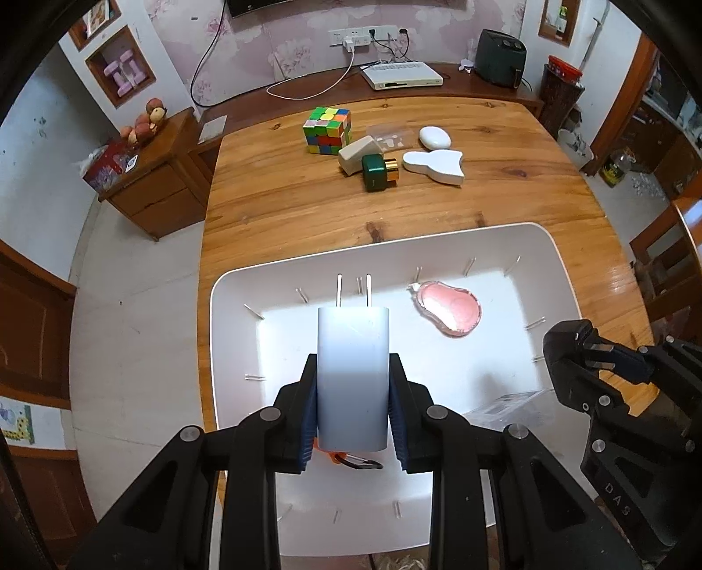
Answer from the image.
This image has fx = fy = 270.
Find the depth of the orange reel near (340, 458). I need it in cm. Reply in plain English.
About 19.1 centimeters.

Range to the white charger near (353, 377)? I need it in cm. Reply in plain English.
It's 9.1 centimeters away.

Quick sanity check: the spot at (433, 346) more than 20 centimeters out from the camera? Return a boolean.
true

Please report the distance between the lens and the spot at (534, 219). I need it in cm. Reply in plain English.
The camera is 30.0 centimeters from the spot at (534, 219).

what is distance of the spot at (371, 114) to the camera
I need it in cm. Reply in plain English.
It's 39.7 centimeters away.

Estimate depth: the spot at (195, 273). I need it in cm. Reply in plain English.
108.7 centimeters, roughly.

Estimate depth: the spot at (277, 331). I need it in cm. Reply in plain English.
It's 27.5 centimeters away.

